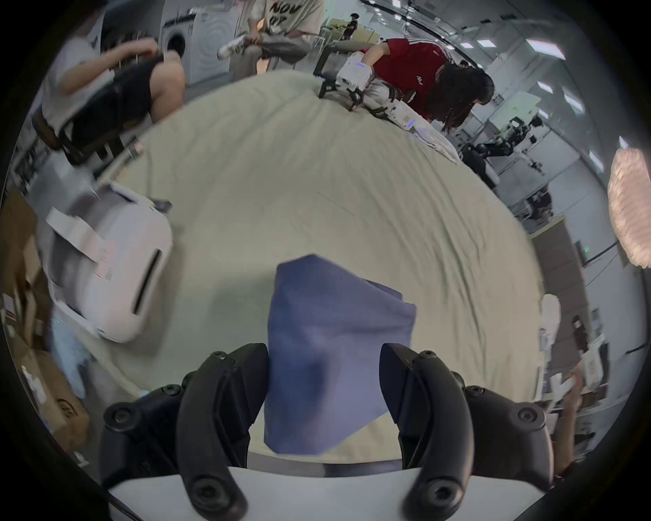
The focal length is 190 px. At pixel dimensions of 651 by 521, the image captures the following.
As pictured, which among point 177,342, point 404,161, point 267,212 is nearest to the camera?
point 177,342

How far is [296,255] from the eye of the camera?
0.846 ft

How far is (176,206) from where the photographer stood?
22.3cm

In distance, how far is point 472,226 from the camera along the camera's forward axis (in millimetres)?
480

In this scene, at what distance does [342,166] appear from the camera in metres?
0.36

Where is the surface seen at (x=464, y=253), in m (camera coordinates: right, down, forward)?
(0.349, -0.018, 0.404)

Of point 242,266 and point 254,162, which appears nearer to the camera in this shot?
point 242,266

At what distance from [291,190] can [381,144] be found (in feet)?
1.13

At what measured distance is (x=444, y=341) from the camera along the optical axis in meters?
0.28

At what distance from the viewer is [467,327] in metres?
0.32

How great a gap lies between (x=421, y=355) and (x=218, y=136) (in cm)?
46.2

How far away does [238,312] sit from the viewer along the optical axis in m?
0.20

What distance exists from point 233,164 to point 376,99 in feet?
2.39

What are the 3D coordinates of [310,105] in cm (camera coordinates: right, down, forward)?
(-4.7, -45.9, 44.8)

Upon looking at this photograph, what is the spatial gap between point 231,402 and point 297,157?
378mm

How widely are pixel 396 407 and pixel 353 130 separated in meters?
0.58

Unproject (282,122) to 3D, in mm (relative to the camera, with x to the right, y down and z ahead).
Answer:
(-104, -330, 372)

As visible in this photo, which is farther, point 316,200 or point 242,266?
point 316,200

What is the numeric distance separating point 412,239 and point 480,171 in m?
2.64

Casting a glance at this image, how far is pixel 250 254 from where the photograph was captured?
23.8 centimetres

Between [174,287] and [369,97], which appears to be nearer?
[174,287]

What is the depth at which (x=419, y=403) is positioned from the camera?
0.06 m

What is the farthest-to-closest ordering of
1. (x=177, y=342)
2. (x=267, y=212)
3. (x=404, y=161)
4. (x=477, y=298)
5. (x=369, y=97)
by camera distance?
(x=369, y=97), (x=404, y=161), (x=477, y=298), (x=267, y=212), (x=177, y=342)
